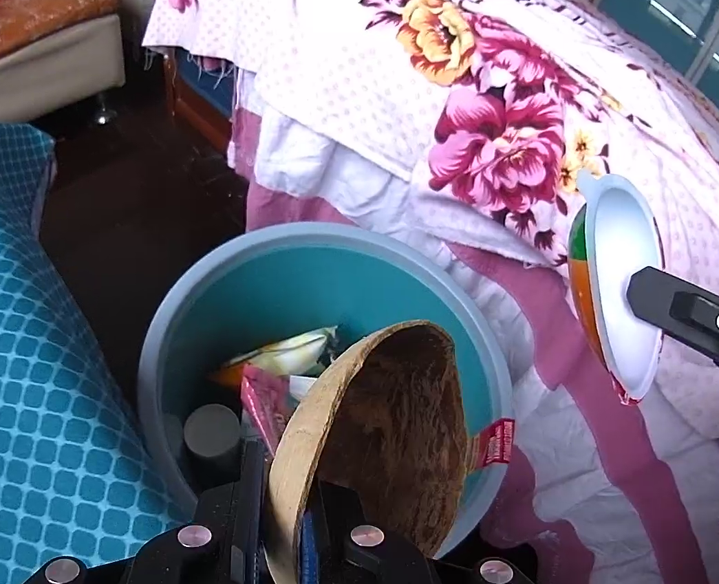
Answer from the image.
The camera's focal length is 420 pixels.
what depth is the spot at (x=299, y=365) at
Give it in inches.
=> 11.9 inches
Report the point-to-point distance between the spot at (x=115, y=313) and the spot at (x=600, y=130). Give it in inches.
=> 32.0 inches
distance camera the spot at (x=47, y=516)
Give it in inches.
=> 4.4 inches
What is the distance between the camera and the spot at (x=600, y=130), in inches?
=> 10.4 inches
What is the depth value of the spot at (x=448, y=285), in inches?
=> 11.8 inches
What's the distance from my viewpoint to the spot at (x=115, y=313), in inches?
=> 28.4 inches
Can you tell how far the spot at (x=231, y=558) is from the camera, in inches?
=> 2.5 inches
